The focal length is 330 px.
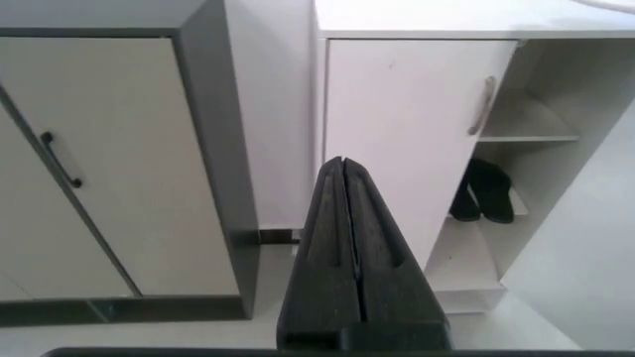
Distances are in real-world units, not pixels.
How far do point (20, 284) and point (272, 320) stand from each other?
1.936ft

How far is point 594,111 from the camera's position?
1.836ft

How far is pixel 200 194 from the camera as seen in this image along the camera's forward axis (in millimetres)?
552

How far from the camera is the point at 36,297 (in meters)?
0.786

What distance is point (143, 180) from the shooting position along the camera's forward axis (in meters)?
0.531

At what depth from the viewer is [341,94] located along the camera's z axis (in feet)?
1.435

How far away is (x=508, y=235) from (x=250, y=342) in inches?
27.80

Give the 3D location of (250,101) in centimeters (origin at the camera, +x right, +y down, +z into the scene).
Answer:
(-14.7, -18.6, 75.2)

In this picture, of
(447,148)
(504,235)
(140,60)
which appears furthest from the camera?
(504,235)

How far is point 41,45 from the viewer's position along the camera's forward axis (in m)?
0.389

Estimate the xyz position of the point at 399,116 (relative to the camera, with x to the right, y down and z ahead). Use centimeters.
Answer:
(12.0, -9.4, 46.5)

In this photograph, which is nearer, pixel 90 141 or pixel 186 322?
pixel 90 141

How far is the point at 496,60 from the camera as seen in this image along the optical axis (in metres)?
0.417

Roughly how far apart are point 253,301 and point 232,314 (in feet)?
0.207

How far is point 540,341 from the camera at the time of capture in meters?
0.867

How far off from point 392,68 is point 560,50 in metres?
0.465

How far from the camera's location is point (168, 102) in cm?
43.5

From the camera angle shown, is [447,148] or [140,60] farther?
[447,148]

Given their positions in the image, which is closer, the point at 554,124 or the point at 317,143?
the point at 317,143

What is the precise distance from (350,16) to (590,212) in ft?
1.823

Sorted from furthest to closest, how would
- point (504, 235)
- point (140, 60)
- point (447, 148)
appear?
point (504, 235)
point (447, 148)
point (140, 60)

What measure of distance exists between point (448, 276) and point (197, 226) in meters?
0.635

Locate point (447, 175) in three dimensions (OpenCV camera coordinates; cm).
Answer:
(22.4, -1.3, 55.0)
